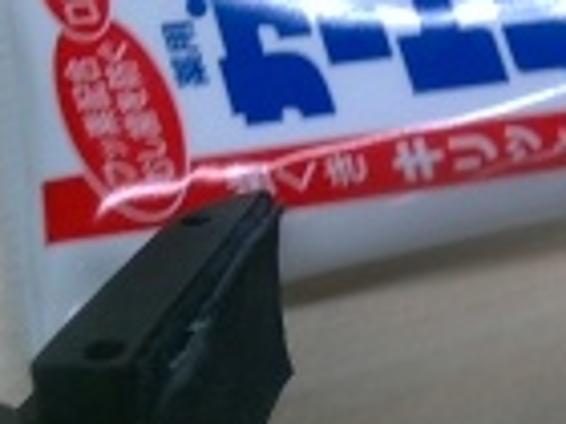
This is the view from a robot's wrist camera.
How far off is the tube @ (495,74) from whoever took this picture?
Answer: 10.7 centimetres
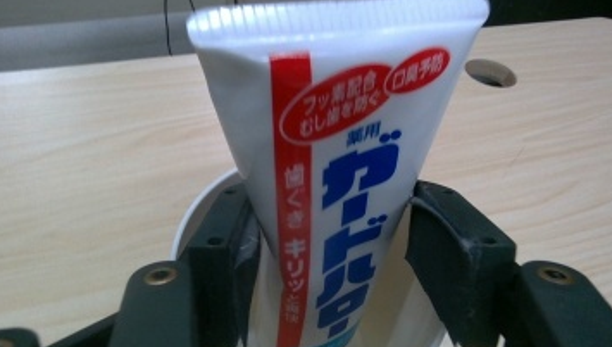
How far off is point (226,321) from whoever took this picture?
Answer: 7.2 centimetres
